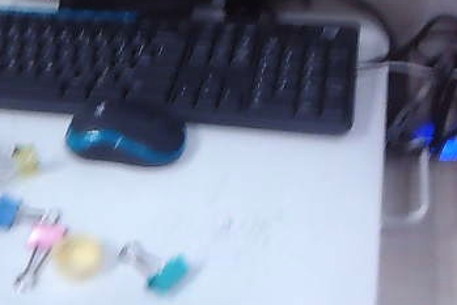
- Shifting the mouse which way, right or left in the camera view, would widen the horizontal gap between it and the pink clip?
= right
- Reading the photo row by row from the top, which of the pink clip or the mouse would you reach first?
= the mouse
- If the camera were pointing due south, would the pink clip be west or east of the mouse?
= east
